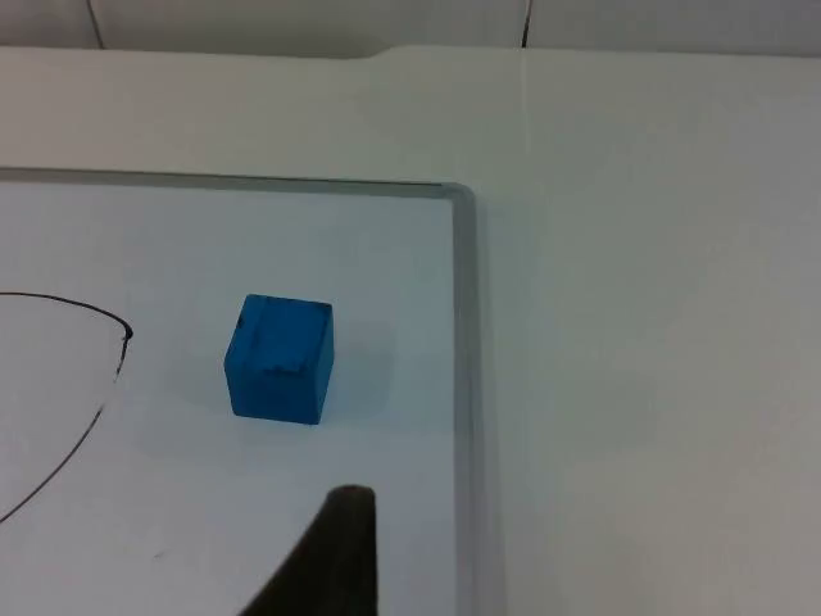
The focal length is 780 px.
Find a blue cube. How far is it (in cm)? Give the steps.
Location: (281, 358)
Opposite edges: (271, 419), (286, 298)
Apparent size = √((286 − 271)² + (419 − 298)²) = 122 px
Actual size ≈ 6.9 cm
Depth = focal length × actual size ÷ apparent size = 780 × 6.9 ÷ 122 = 44.1 cm
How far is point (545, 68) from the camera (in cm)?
70.9
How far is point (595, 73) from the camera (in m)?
0.70
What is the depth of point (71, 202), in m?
0.57
